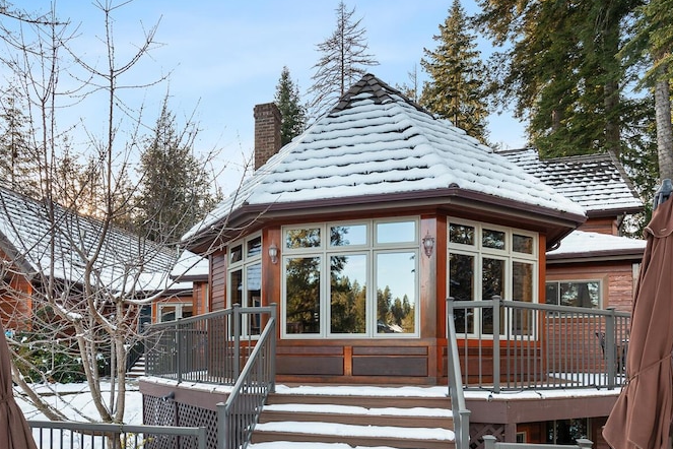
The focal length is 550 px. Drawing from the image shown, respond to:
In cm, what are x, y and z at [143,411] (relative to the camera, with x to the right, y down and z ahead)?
(-353, 343, 968)

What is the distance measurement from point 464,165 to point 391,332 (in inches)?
114

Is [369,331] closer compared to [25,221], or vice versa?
[369,331]

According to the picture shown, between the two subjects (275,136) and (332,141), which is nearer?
(332,141)

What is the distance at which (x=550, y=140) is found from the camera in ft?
68.8

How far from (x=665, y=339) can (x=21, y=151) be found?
23.9 feet

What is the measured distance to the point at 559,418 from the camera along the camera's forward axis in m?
7.06

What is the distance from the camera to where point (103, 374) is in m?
15.1

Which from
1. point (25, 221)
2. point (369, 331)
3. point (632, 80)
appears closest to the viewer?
point (369, 331)

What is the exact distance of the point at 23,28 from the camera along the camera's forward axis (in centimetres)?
667

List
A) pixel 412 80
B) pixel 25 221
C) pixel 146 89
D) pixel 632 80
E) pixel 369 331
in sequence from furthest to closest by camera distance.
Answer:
pixel 412 80 → pixel 632 80 → pixel 25 221 → pixel 369 331 → pixel 146 89

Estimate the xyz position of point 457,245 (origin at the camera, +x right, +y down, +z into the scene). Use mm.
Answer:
(1803, 327, 8676)

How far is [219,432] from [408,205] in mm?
4340

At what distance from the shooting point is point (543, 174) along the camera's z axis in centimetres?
1772

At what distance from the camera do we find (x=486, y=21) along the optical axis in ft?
74.6

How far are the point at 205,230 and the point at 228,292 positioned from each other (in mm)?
1483

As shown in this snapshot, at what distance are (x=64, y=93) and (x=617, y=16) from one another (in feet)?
52.4

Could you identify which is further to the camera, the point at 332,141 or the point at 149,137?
the point at 332,141

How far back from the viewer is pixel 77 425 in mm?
5041

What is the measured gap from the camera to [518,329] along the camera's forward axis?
9.76 metres

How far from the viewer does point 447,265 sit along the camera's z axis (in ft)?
27.8

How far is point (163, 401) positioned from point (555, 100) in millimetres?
17692

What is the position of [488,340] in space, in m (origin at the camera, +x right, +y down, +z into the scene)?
(2.35, 1.82, 8.90)
